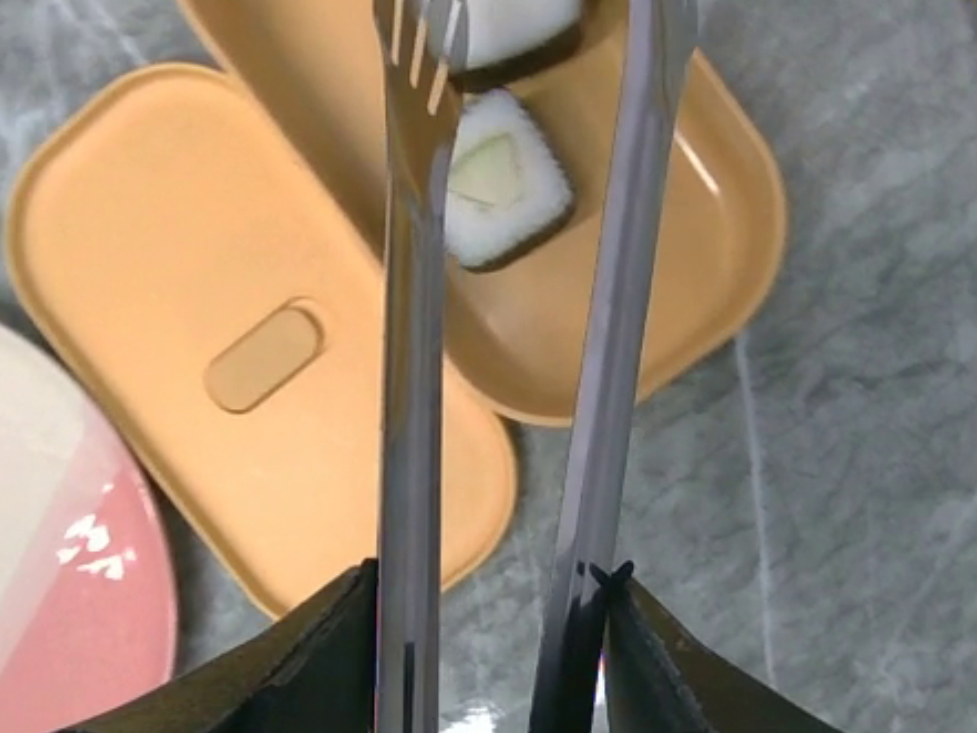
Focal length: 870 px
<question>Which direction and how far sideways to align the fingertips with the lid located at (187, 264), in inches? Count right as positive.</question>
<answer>-4.1</answer>
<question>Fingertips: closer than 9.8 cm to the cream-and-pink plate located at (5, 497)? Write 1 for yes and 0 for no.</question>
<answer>0</answer>
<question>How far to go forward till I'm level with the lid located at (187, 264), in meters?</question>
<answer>0.147</answer>
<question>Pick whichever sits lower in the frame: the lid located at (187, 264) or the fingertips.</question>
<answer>the fingertips</answer>
